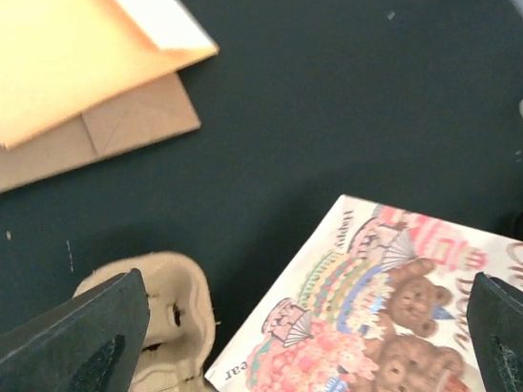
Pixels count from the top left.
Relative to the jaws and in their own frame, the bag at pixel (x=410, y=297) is 7.8cm to the right, 14.5cm down and 14.6cm forward.
